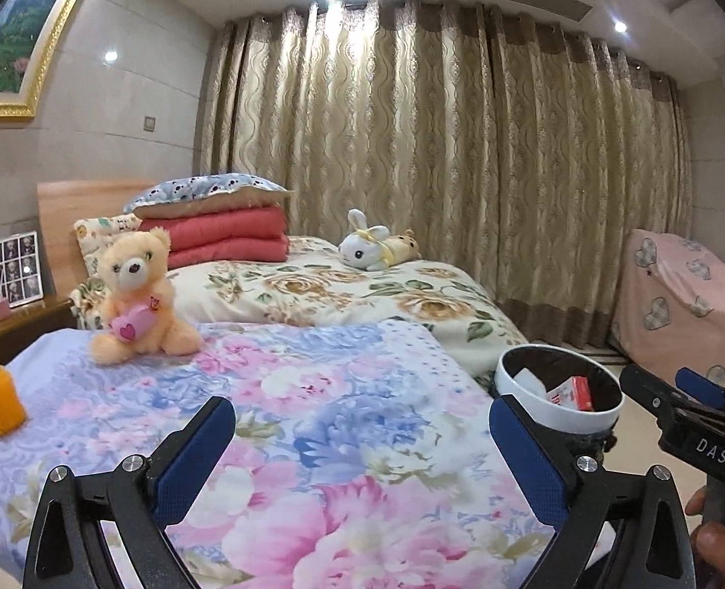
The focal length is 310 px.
<question>Distance from the spot at column 591, row 327 to the bed @ column 353, row 431? No need to be exact.</question>
<answer>1978 millimeters</answer>
<question>The bed @ column 353, row 431 is how far from the camera? No need to be exact.</question>
<answer>308 millimeters</answer>
<question>What's the as-the-crow-flies distance from the spot at column 346, row 356 to the spot at column 428, row 236? No need to be exact.</question>
<answer>1378 millimeters</answer>
